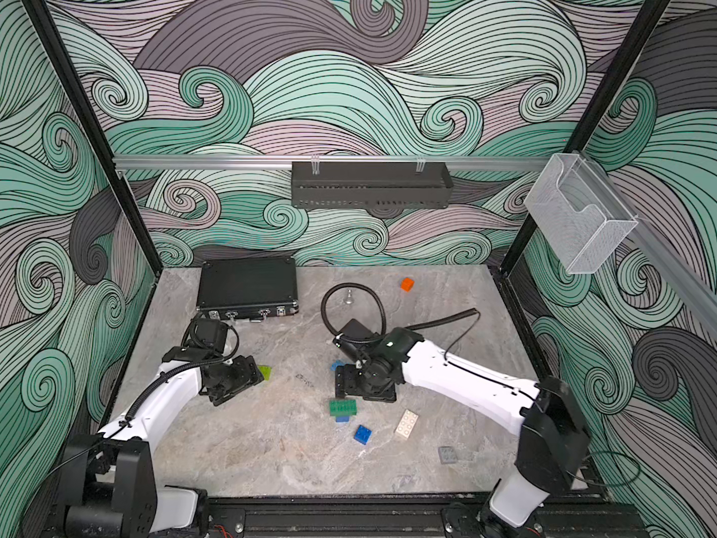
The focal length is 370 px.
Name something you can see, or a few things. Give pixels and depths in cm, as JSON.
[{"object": "white lego brick", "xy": [408, 420], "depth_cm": 88.4}, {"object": "dark green lego brick", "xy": [337, 408], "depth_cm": 86.6}, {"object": "grey lego plate", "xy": [447, 454], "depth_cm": 83.1}, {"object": "blue lego brick", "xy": [362, 434], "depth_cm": 86.1}, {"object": "black hard case", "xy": [273, 289], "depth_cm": 110.5}]
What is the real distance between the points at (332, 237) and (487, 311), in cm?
53.8
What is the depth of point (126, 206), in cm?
106.2
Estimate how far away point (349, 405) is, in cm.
86.8
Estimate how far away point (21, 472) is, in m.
0.701
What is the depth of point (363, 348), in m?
0.648
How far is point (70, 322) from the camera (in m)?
0.844
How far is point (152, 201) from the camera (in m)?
1.084
